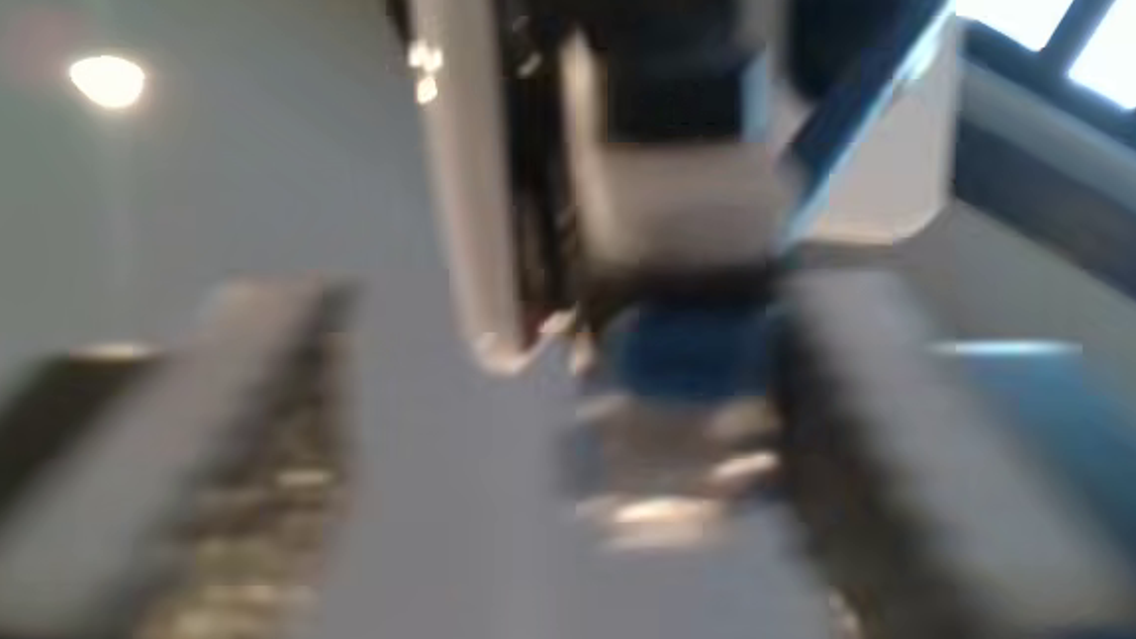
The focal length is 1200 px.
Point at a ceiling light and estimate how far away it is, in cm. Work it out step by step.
Location: (107, 76)
Edge pixels: (107, 54), (107, 111)
Apparent span = 111 - 54 = 57 px
Physical span: about 9.2 cm
Depth = focal length * physical span / apparent span = 1200 * 9.2 / 57 = 193.7 cm
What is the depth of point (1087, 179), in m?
2.065
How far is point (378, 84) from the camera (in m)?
2.086
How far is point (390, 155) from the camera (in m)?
2.076
